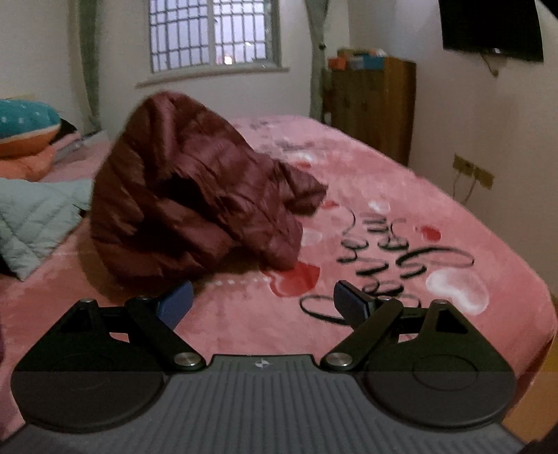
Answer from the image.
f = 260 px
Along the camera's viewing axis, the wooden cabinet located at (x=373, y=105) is 157cm out.
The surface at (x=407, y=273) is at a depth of 36cm.
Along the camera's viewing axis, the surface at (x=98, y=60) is 170cm out.
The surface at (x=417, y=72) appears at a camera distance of 133cm.
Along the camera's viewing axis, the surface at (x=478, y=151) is 104cm out.
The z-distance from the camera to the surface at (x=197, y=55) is 209cm.
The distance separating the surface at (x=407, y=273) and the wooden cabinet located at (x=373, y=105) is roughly 159cm.
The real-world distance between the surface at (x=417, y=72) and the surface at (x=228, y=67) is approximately 169cm.
